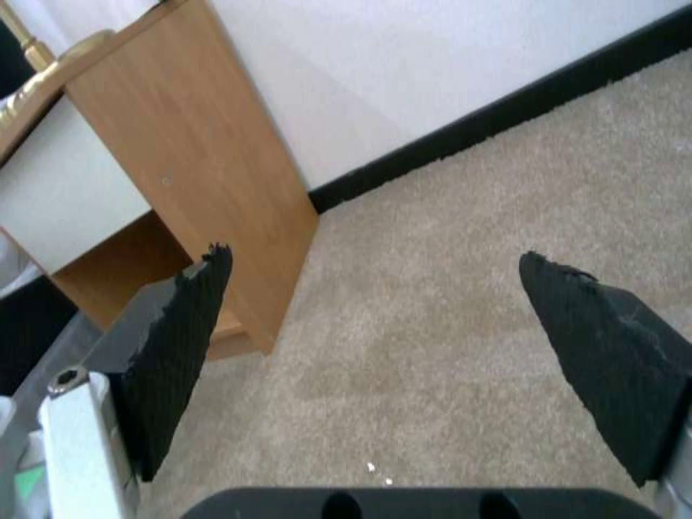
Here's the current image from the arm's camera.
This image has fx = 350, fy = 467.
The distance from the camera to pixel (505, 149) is 25 inches.
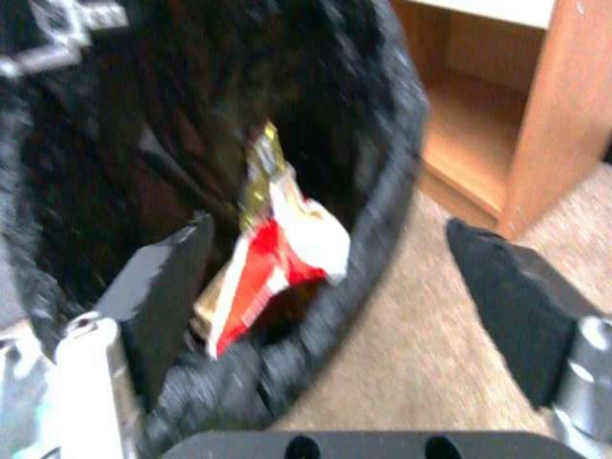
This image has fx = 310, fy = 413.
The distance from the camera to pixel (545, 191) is 20 inches.
